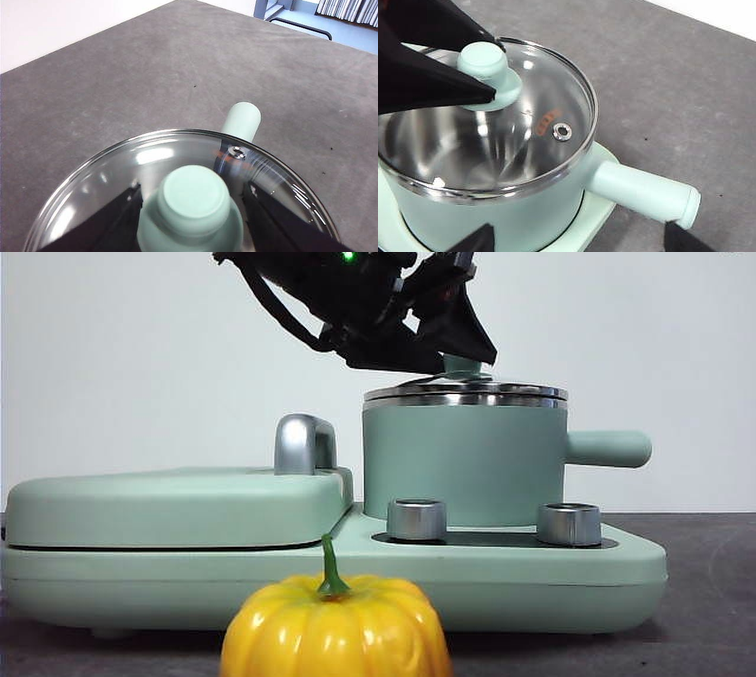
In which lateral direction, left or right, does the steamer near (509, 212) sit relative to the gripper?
Left.

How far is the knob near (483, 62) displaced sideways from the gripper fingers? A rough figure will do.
2 inches to the left.

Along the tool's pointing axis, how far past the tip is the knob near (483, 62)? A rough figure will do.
About 6 inches.

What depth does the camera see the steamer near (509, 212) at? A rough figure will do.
About 10 inches.

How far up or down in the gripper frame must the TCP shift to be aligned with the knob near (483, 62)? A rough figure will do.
1 inch up.

